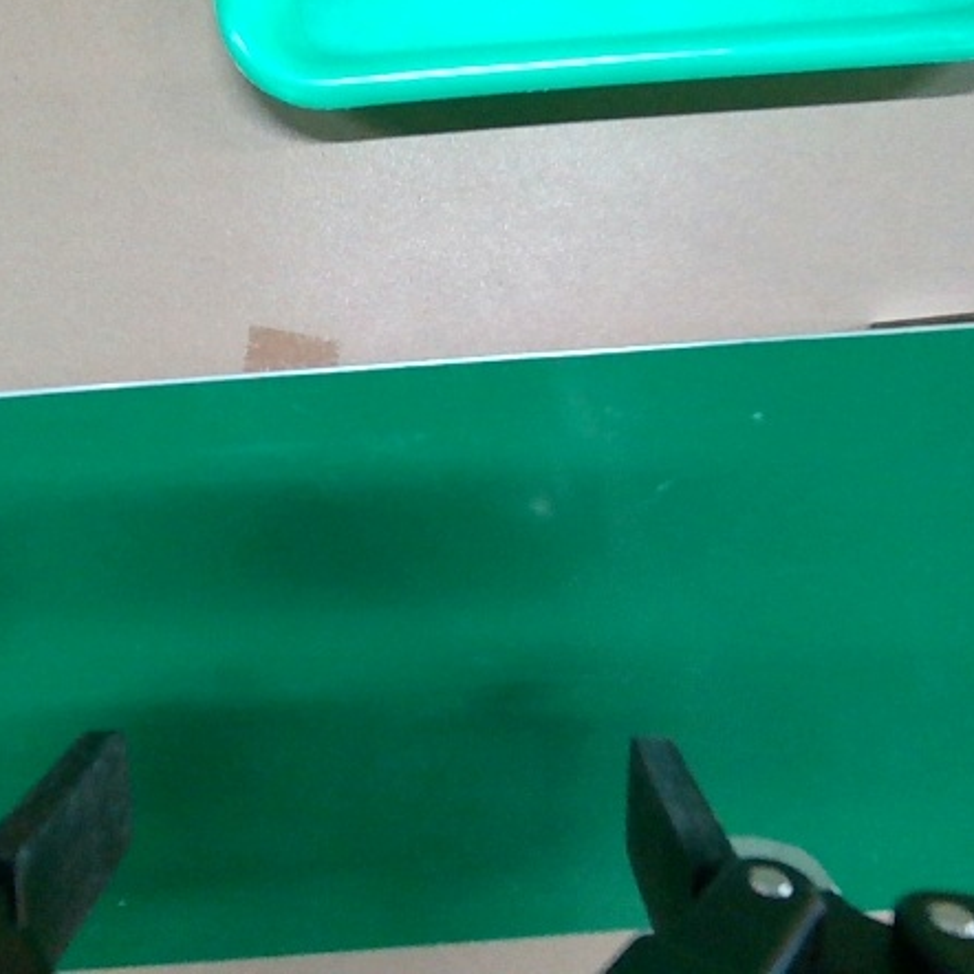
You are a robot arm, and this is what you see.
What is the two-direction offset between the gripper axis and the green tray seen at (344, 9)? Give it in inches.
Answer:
0.7 to the left / 7.2 up
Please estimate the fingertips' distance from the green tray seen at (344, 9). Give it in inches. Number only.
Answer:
8.6
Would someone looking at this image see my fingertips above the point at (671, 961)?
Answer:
yes
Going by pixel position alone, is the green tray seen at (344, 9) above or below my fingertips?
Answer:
above
